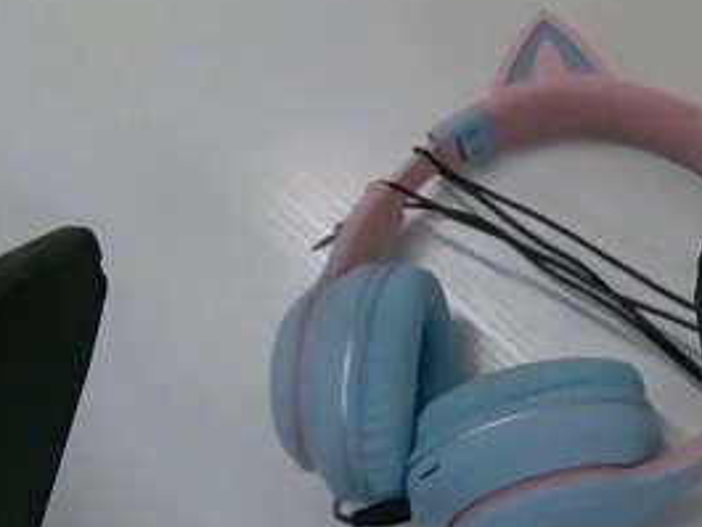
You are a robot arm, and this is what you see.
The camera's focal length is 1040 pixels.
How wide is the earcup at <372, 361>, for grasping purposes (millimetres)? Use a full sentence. Width-wise, the earcup at <372, 361> comes in at 57 millimetres.
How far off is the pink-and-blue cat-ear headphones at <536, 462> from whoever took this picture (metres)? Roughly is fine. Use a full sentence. The camera sees the pink-and-blue cat-ear headphones at <536, 462> at a depth of 0.32 metres.
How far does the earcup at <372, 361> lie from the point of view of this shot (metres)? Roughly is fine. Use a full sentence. Seen from the camera, the earcup at <372, 361> lies at a depth of 0.35 metres.
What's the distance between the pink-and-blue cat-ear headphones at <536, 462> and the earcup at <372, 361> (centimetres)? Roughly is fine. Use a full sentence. Measured point to point, the pink-and-blue cat-ear headphones at <536, 462> and the earcup at <372, 361> are 6 centimetres apart.
